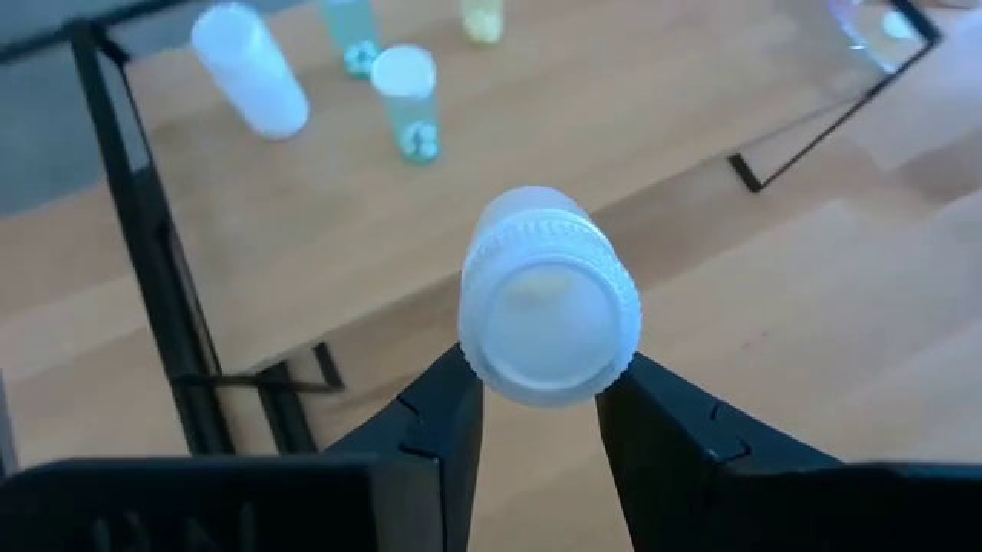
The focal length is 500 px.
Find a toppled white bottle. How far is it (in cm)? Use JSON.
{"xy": [550, 304], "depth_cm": 7.9}
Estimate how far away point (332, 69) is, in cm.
28.4
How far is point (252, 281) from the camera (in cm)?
24.9
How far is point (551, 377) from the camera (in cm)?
8.2
